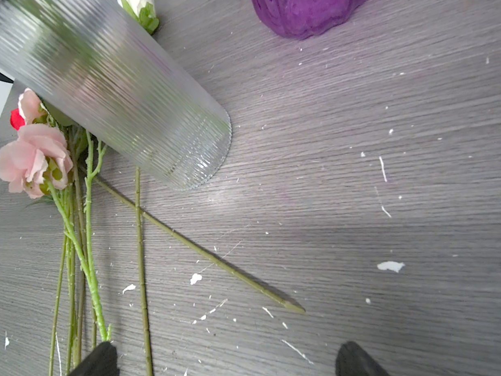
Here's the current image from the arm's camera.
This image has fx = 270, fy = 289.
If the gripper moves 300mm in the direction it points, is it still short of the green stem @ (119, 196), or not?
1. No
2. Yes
1. No
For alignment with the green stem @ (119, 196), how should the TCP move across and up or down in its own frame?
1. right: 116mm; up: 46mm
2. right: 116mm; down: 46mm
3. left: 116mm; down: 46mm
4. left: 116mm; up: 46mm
3. left: 116mm; down: 46mm
